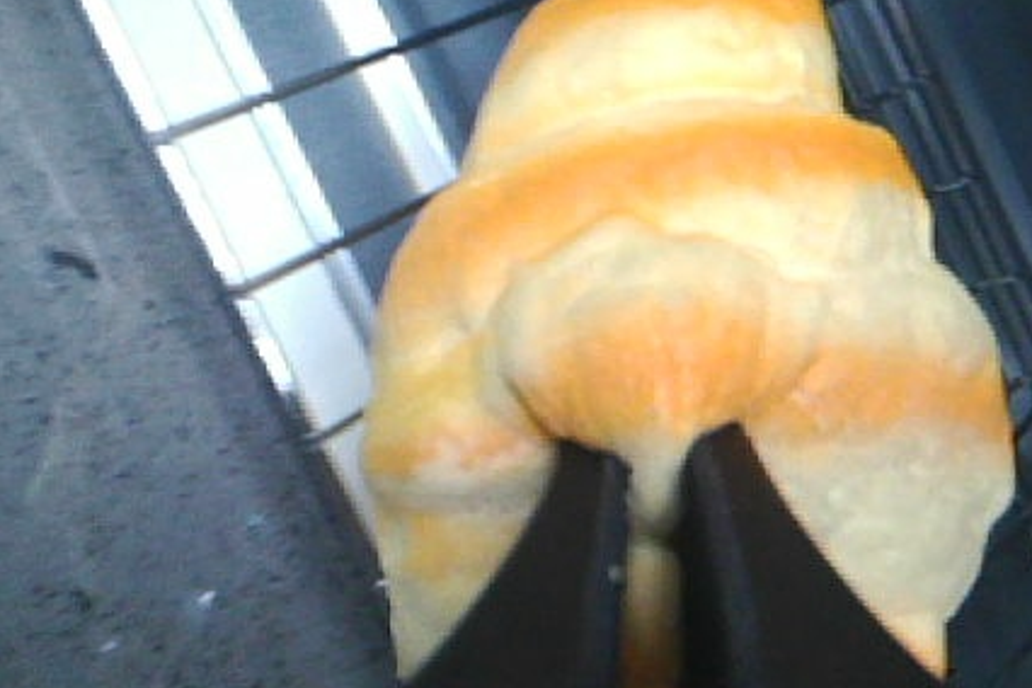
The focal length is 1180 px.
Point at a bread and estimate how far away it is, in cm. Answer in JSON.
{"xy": [672, 248], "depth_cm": 11.5}
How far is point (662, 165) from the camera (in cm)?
12.3
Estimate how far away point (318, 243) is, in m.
0.208
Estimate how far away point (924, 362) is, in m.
0.124
